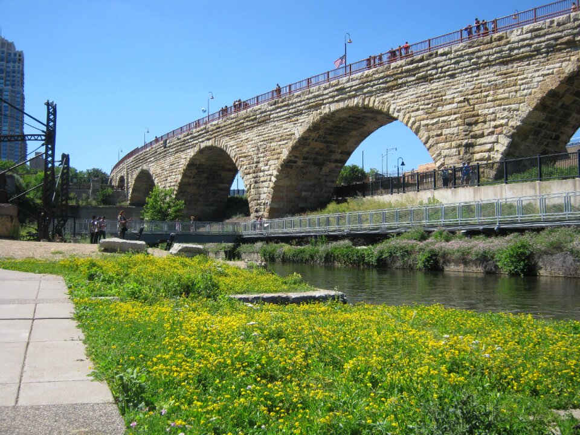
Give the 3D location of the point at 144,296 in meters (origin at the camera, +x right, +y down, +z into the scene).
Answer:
(-2.11, 1.14, 8.17)

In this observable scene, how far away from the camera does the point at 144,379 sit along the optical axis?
3842 mm

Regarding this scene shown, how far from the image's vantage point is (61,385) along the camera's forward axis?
3.86m

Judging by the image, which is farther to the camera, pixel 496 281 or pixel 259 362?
pixel 496 281

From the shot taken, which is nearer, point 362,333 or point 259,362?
point 259,362

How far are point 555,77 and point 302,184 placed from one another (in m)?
16.9

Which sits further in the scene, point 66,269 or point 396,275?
point 396,275

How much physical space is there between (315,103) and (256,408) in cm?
2698

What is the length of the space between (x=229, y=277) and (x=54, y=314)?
5058 millimetres

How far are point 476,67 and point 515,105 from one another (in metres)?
2.41

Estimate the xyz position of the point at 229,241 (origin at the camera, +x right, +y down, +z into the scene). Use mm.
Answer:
(-3502, 1411, 32625)

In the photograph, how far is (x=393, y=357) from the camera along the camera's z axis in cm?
488

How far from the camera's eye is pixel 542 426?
11.5ft

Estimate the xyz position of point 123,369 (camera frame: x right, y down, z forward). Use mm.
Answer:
(-1238, 1130, 4207)

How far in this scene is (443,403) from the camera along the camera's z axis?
366 cm

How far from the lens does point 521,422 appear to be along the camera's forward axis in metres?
3.47

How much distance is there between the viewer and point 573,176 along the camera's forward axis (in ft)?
61.4

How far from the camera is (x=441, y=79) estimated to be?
23.6m

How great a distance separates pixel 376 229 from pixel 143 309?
57.4ft

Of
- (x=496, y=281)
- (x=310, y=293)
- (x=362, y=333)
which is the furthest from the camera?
(x=496, y=281)

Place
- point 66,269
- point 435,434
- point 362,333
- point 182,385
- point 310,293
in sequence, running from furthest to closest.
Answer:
1. point 66,269
2. point 310,293
3. point 362,333
4. point 182,385
5. point 435,434

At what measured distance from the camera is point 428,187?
984 inches

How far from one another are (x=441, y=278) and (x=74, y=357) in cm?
1350
